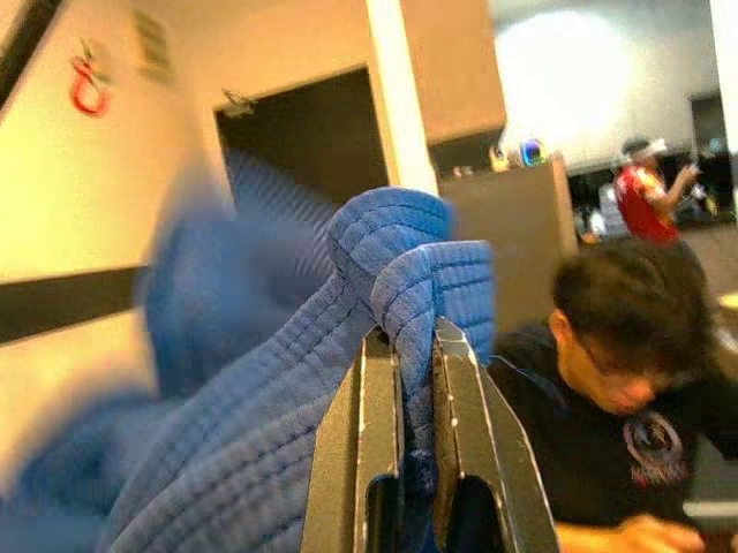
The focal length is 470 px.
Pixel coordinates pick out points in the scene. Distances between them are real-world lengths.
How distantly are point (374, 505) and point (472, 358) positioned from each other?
3.3cm

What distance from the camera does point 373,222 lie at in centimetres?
11.5

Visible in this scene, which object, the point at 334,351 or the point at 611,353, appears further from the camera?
the point at 611,353

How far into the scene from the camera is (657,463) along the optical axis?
0.732 meters

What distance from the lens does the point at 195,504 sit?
9.9cm

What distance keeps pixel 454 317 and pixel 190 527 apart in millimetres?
74

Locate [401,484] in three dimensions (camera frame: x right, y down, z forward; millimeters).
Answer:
(4, 30, 67)

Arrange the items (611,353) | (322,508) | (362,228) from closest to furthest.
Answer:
1. (322,508)
2. (362,228)
3. (611,353)

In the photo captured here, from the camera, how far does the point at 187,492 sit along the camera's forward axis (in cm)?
10.0

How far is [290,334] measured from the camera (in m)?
0.132

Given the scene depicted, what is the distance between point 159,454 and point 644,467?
32.29 inches

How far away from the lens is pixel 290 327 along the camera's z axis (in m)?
0.133

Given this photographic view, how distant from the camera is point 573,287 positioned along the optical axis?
2.208 feet

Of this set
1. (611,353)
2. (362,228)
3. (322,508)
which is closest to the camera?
(322,508)

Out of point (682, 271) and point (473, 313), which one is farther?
point (682, 271)

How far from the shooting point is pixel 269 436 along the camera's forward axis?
103 mm

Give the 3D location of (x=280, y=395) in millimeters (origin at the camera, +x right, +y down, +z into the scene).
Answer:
(-24, 31, 120)

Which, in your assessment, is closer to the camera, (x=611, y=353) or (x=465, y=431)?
(x=465, y=431)

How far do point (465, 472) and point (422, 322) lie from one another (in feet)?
0.109

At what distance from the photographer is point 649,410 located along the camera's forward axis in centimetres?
73.2

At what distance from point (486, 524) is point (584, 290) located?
2.111ft

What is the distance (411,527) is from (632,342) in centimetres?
60.5

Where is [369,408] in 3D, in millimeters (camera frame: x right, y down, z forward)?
(-1, 21, 76)
